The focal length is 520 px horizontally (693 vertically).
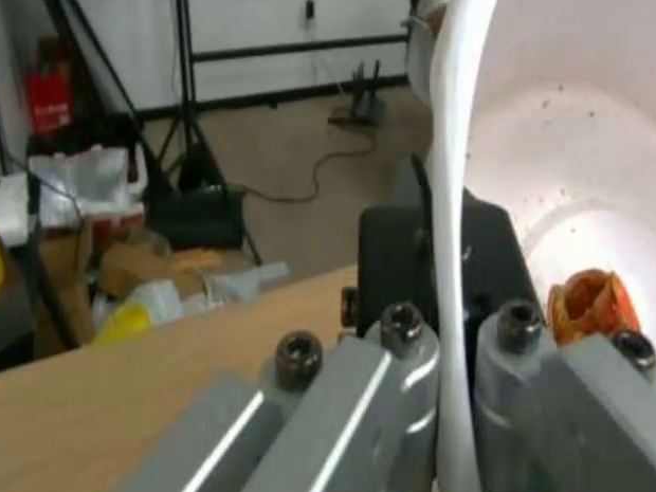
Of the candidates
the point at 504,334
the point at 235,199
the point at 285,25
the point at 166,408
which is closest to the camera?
the point at 504,334

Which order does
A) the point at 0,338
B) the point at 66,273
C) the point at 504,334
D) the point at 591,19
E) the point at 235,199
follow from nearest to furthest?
the point at 504,334, the point at 591,19, the point at 0,338, the point at 66,273, the point at 235,199

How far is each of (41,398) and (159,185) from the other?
1716 millimetres

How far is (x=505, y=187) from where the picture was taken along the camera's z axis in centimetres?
20.8

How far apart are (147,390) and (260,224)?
1750 millimetres

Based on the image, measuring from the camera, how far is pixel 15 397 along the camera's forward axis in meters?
0.553

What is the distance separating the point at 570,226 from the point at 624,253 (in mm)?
27

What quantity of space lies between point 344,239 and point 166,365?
168.9 centimetres

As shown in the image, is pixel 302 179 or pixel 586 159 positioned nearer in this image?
pixel 586 159

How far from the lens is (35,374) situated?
0.572m

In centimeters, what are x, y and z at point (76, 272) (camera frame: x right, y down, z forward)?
(-73.4, 5.4, 160.2)

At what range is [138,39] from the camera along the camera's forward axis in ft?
8.613

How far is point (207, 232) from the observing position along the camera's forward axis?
199.9 cm

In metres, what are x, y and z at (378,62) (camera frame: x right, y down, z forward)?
(0.321, -0.860, 3.159)

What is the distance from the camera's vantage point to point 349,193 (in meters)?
2.496

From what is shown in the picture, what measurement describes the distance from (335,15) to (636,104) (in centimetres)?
291.7

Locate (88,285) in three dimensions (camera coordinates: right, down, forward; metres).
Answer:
(-0.756, 0.089, 1.730)

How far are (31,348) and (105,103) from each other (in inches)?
77.51

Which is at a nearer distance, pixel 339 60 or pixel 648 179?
pixel 648 179

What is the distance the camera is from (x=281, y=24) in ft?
9.389

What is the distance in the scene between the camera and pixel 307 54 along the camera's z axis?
117.69 inches

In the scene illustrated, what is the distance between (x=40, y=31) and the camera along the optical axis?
243.0cm

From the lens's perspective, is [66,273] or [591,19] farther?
[66,273]
